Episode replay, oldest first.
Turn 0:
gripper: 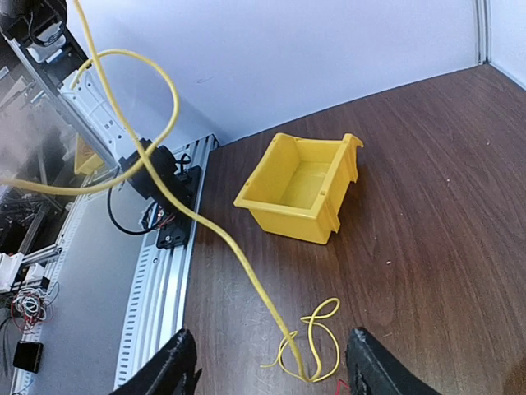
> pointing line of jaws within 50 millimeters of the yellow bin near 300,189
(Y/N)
N.
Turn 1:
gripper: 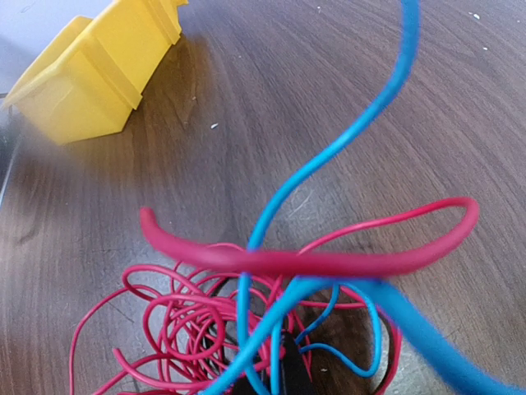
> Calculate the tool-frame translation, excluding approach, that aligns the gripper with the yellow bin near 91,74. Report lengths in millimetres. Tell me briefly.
About 123 millimeters to the left and 102 millimeters up.
